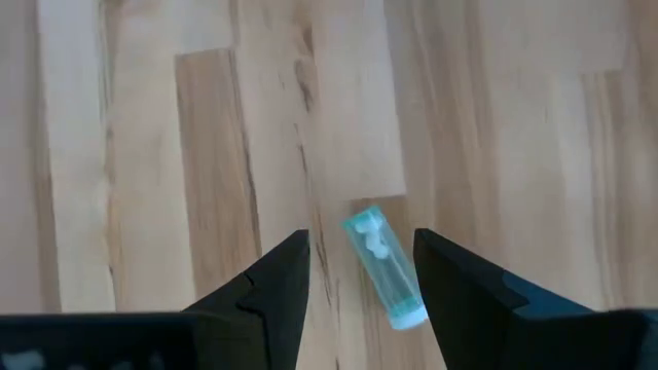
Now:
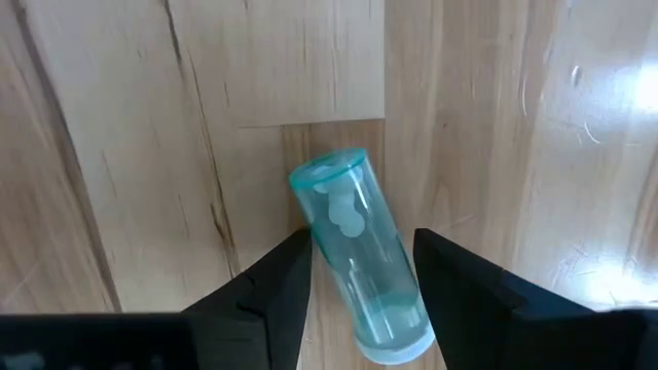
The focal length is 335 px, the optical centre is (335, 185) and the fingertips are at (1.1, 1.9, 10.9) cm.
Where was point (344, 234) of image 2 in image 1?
[376, 257]
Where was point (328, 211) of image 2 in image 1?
[365, 243]
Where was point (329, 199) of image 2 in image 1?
[365, 236]
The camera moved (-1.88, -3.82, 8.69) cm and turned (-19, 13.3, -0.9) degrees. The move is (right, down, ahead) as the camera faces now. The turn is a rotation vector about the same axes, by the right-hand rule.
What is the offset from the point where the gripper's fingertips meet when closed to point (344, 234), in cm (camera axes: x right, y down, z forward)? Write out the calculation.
Same point in image 1: (376, 257)
Lens distortion: small
Corrected for the turn = (376, 257) rotated by (19, -13.3, 0.9) degrees = (297, 144)
Disparity in y = 144 - 234 = -90 px
Pixels from centre = 144 - 185 = -41 px
Depth = (focal length · move down - pixels from centre · move ahead) / disparity = (335 · (-3.82) - (-41) · 8.69) / (-90) = (-1279.7 - (-356.29)) / (-90) = -923.41 / (-90) = 10.3 cm
Right of the camera = (x - centre x) · depth / focal length = (344 - 335) · 10.3 / 335 = 0.3 cm
Down from the camera = (y - centre y) · depth / focal length = (234 - 185) · 10.3 / 335 = 1.5 cm
From the fingertips = (right, down, depth) - fingertips = (0.3, 1.5, 10.3) - (1.1, 1.9, 10.9) = (-0.8, -0.4, -0.6) cm
Between the fingers? yes
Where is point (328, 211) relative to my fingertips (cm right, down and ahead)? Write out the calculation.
Same point in image 1: (365, 243)
Lens distortion: small
Corrected for the turn = (365, 243) rotated by (19, -13.3, 0.9) degrees = (286, 130)
Disparity in y = 130 - 211 = -81 px
Pixels from centre = 130 - 185 = -55 px
Depth = (focal length · move down - pixels from centre · move ahead) / disparity = (335 · (-3.82) - (-55) · 8.69) / (-81) = (-1279.7 - (-477.95)) / (-81) = -801.75 / (-81) = 9.9 cm
Right of the camera = (x - centre x) · depth / focal length = (328 - 335) · 9.9 / 335 = -0.2 cm
Down from the camera = (y - centre y) · depth / focal length = (211 - 185) · 9.9 / 335 = 0.8 cm
From the fingertips = (right, down, depth) - fingertips = (-0.2, 0.8, 9.9) - (1.1, 1.9, 10.9) = (-1.3, -1.1, -1.0) cm
Between the fingers? maybe
